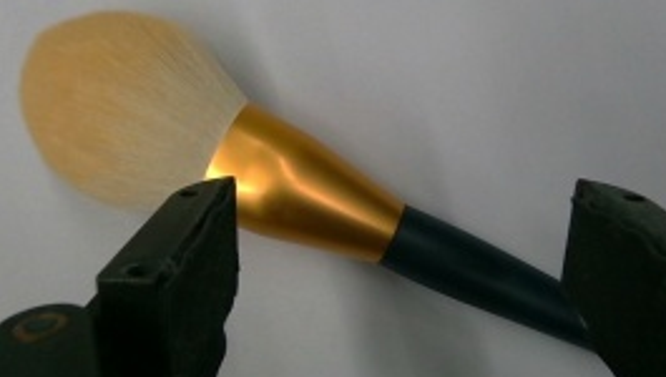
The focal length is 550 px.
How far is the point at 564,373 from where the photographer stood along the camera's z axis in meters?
0.147

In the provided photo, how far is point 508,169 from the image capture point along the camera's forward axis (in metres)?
0.150

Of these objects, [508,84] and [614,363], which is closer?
[614,363]

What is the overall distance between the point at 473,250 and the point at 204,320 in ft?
0.267

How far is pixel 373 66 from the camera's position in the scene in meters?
0.151

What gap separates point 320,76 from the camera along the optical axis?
0.497ft

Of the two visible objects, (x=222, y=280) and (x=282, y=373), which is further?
(x=282, y=373)

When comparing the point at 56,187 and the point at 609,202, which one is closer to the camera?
the point at 609,202

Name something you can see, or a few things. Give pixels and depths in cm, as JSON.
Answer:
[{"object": "brush", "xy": [257, 167], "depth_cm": 13.1}]

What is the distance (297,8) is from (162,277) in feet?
0.346

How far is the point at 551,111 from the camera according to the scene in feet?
0.493

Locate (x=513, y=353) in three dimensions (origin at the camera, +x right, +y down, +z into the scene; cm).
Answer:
(4.9, 4.5, 14.8)

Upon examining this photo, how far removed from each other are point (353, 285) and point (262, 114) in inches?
2.05

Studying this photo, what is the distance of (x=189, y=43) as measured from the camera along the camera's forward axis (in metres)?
0.133

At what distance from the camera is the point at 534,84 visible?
0.150 metres

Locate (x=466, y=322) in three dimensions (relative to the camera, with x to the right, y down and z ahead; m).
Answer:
(0.036, 0.037, 0.149)

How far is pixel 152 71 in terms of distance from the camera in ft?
0.401

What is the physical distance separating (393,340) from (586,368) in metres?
0.053
